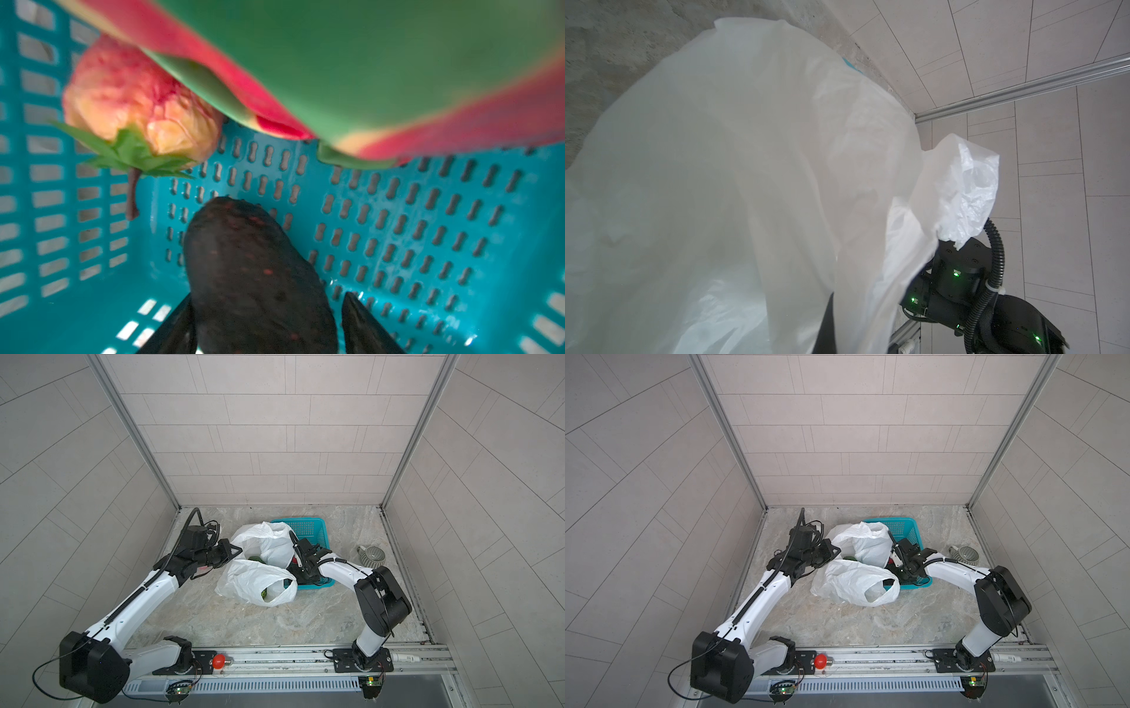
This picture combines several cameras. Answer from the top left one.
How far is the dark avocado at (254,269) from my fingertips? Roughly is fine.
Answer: 0.03 meters, roughly.
